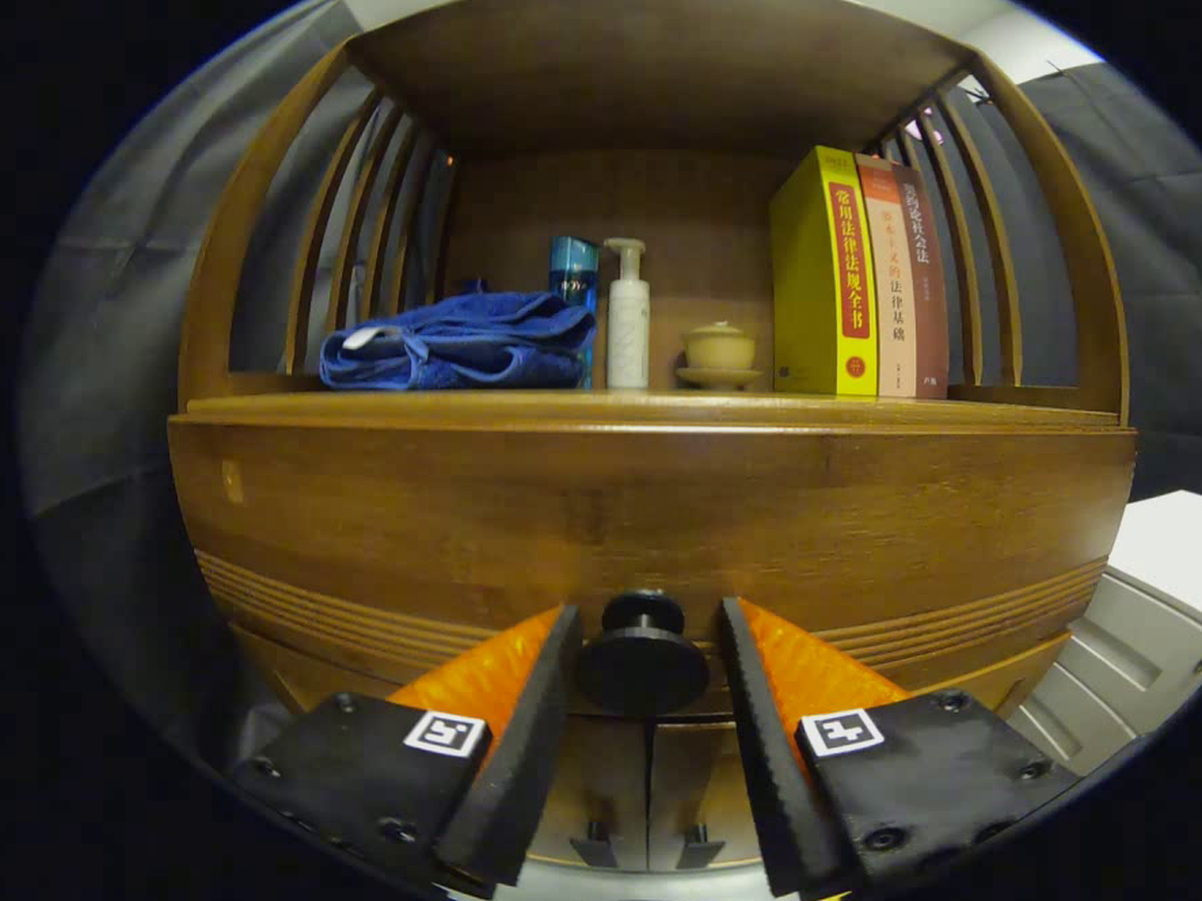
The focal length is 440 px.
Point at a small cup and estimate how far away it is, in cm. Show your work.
Pixel: (721, 350)
Opposite edges: (685, 346), (754, 346)
Span in pixels = 754 - 685 = 69 px
Physical span: about 6.9 cm
Depth = focal length * physical span / span in pixels = 440 * 6.9 / 69 = 44.0 cm
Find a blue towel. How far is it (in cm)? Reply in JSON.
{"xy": [491, 337], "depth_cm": 24.4}
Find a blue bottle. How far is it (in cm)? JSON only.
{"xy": [570, 248], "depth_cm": 41.8}
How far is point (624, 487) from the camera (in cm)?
14.5
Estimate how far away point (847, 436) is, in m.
0.146
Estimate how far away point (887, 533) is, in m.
0.150
